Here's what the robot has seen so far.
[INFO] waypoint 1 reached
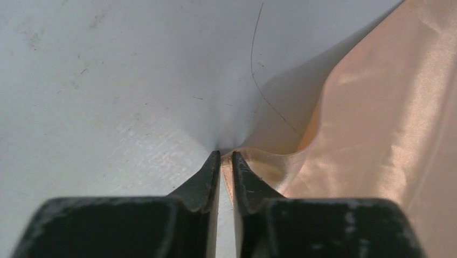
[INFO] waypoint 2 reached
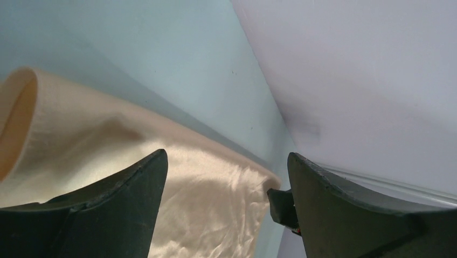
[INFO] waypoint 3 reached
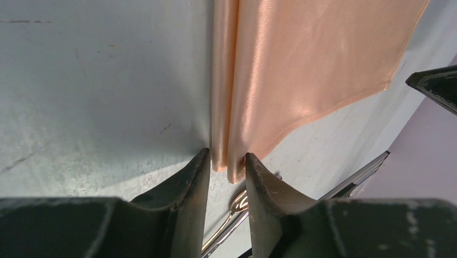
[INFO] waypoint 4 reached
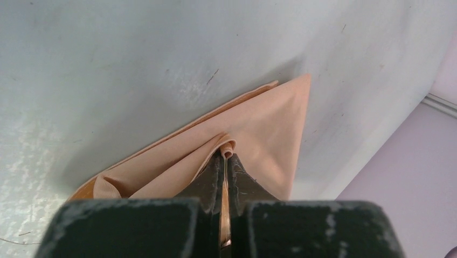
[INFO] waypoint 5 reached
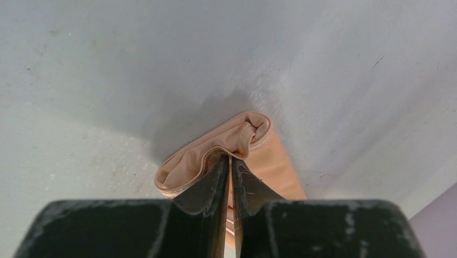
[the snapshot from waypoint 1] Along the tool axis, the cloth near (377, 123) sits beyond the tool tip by 2 centimeters.
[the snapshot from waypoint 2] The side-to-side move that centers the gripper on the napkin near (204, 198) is 3 centimeters to the left.
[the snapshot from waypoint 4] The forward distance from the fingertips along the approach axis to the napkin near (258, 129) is 2 centimeters.
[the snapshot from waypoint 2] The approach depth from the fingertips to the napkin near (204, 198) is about 3 centimeters.
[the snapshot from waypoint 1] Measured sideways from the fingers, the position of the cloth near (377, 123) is 10 centimeters to the right.
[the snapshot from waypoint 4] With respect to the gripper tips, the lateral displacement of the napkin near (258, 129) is 2 centimeters to the right.
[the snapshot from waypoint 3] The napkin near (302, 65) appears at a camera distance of 16 centimeters.
